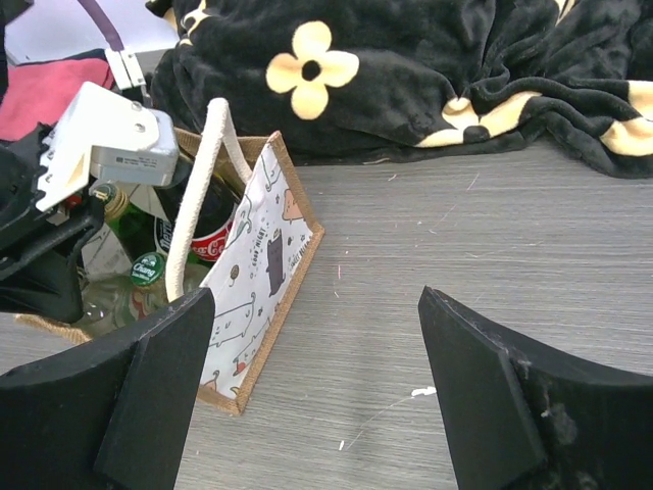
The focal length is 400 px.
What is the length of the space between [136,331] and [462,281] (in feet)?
1.177

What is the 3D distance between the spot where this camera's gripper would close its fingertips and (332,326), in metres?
0.268

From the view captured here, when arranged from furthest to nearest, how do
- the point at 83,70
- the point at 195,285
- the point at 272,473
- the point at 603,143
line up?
1. the point at 83,70
2. the point at 603,143
3. the point at 272,473
4. the point at 195,285

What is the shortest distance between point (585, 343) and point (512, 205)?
156 mm

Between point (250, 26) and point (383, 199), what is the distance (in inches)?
10.10

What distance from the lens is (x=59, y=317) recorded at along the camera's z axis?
0.282 m

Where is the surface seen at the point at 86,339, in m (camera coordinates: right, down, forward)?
(-0.172, 0.066, 0.291)

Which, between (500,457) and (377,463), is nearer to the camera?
(500,457)

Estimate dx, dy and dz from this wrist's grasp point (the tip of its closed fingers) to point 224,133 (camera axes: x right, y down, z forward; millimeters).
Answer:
(-57, -89, 96)

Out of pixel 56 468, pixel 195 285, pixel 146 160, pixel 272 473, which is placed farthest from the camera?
pixel 272 473

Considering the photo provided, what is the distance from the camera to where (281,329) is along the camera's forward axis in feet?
1.379

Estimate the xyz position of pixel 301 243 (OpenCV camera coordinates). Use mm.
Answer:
(-22, -7, 445)

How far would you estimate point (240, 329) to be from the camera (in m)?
0.350

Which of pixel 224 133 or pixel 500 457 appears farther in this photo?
pixel 224 133

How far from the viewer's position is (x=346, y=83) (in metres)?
0.443

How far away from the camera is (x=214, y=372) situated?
33.8 cm

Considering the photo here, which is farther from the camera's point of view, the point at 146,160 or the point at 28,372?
the point at 146,160

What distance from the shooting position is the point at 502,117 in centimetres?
45.0

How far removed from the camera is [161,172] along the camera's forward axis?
0.725 ft

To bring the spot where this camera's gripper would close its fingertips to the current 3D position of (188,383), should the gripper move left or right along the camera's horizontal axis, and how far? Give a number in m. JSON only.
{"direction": "left", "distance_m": 0.038}

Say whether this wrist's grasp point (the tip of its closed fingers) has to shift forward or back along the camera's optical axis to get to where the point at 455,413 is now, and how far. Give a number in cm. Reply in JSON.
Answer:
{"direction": "back", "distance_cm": 3.7}

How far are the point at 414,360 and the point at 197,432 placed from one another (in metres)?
0.221

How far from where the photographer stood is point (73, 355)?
0.276 feet

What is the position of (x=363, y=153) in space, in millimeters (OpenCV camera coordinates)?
(52, -118, 492)

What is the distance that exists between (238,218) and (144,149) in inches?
4.52

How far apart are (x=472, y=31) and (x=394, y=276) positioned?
0.968ft

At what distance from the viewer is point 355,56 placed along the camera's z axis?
1.456 feet
